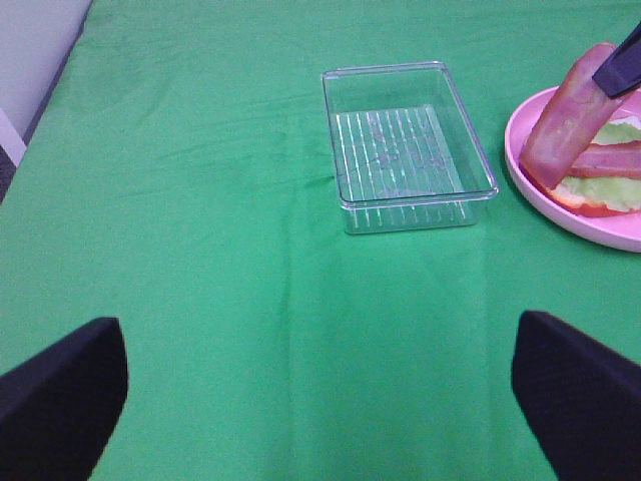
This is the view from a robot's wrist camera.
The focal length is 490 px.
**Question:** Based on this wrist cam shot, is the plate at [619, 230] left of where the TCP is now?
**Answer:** no

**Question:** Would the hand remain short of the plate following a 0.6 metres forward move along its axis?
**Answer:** no

